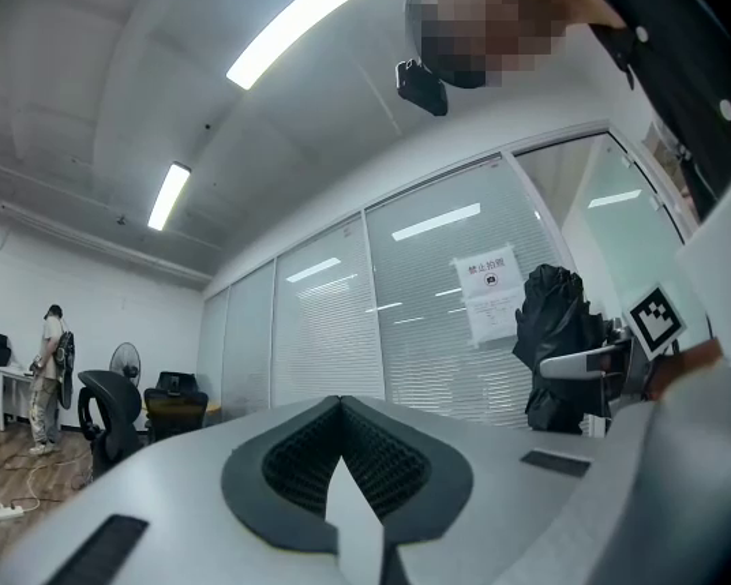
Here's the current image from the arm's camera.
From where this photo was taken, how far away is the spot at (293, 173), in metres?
2.3 meters
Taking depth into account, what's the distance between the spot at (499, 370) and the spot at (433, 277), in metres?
0.6 meters
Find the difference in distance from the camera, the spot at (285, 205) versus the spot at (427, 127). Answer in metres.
0.7 meters
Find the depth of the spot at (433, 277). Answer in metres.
1.2 meters
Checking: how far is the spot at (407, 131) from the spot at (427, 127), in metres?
0.2 meters
